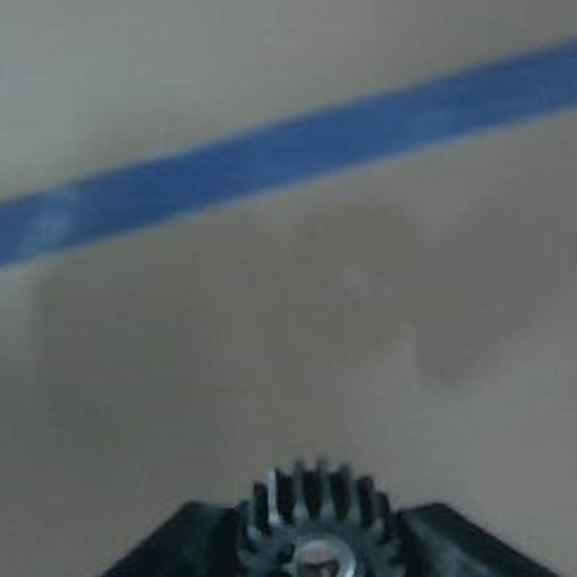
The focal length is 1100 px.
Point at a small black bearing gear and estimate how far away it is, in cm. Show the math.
Location: (319, 547)
Edge pixels: (238, 559), (402, 559)
Size in pixels = 402 - 238 = 164 px
Physical size ≈ 2.0 cm
Distance from the camera = focal length · physical size / size in pixels = 1100 · 2.0 / 164 = 13.4 cm
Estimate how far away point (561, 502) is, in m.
0.182
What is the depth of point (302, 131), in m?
0.170
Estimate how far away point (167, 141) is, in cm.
17.1
